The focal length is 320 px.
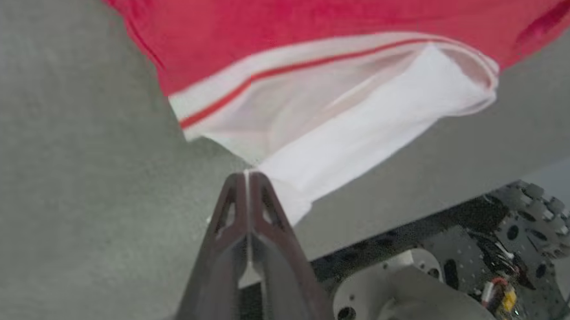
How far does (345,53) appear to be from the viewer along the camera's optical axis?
156 millimetres

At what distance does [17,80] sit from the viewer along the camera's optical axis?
0.388 feet

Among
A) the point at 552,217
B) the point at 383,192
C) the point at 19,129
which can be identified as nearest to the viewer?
the point at 19,129

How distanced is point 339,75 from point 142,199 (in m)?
0.111

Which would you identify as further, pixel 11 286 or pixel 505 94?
pixel 505 94

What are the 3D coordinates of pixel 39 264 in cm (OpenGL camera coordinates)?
(-11.1, -4.8, -13.5)

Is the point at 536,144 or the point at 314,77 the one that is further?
the point at 536,144

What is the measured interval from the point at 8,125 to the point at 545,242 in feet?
2.276

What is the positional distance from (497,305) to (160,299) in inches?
21.37

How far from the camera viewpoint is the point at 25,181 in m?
0.127

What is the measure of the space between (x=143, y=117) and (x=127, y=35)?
0.119 ft

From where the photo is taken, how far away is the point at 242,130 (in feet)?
0.506

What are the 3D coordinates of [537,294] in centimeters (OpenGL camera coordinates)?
(40.5, -21.6, -56.0)

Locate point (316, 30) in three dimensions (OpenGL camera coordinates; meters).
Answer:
(0.015, 0.062, -0.150)

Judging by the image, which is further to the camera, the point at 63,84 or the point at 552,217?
the point at 552,217

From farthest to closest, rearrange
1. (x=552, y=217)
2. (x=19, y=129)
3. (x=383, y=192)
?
(x=552, y=217) > (x=383, y=192) > (x=19, y=129)

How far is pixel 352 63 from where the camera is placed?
157mm

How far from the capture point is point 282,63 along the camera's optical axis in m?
0.150

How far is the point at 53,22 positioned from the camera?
118mm

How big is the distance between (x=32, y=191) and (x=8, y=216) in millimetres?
16

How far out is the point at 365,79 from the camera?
15.9 centimetres

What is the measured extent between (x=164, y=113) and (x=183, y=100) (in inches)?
0.42

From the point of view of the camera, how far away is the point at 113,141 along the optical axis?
5.30 inches
